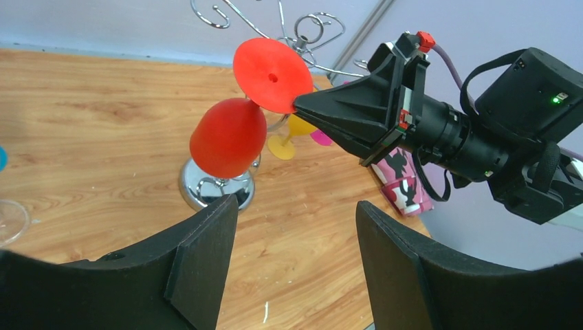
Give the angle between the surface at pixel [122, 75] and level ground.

0 deg

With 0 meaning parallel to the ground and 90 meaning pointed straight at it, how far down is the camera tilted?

44 deg

